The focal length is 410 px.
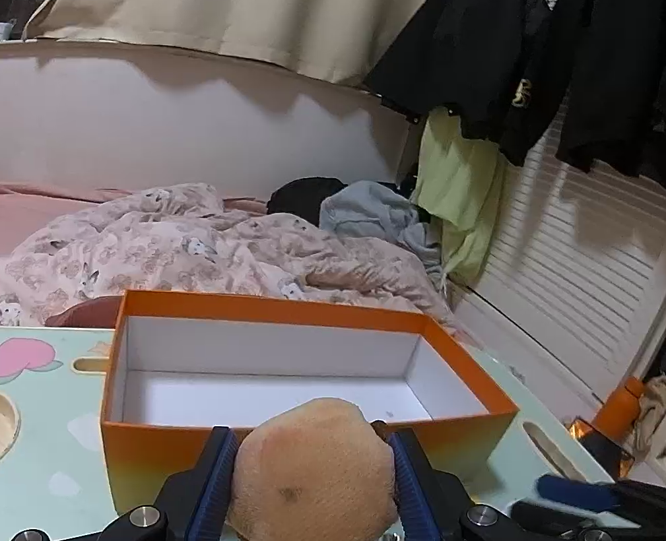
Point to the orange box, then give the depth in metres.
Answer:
[154,441], 0.142 metres

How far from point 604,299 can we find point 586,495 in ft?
2.329

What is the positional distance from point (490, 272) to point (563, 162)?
38.1 cm

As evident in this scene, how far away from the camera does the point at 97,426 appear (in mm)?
207

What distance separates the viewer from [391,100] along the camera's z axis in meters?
1.292

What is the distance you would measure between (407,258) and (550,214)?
0.453 metres

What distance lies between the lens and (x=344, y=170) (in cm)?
156.3

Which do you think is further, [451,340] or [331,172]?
[331,172]

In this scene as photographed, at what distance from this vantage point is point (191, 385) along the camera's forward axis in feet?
0.880

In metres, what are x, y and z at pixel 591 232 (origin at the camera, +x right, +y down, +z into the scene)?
(0.602, -0.112, 0.811)

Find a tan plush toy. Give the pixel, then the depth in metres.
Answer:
[312, 487], 0.093 metres

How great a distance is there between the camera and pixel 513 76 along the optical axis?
82.5 cm

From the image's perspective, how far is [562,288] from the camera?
86.5cm

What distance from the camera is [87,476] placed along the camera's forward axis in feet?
0.563

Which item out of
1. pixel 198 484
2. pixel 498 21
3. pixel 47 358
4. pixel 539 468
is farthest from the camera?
pixel 498 21

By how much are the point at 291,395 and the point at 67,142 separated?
4.554 feet

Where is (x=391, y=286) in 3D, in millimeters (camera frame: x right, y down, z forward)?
(150, 38, 1035)

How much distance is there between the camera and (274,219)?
127.6cm

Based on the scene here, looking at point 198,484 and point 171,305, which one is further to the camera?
point 171,305
